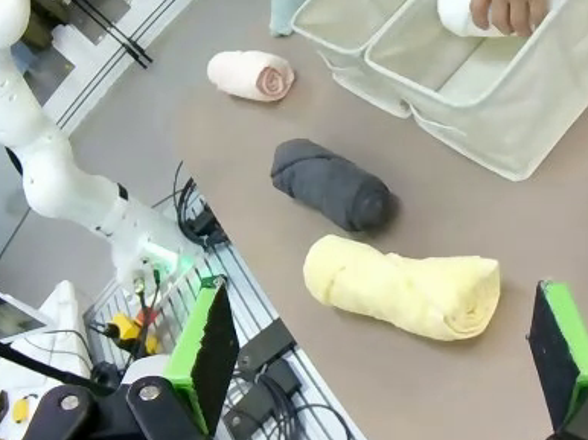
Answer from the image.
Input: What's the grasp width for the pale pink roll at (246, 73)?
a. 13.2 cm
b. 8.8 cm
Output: b.
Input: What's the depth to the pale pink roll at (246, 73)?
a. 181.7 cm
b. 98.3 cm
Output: b.
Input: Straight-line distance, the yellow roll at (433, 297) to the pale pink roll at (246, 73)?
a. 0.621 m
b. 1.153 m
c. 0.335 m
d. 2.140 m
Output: a.
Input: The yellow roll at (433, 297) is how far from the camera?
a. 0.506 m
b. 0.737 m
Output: a.
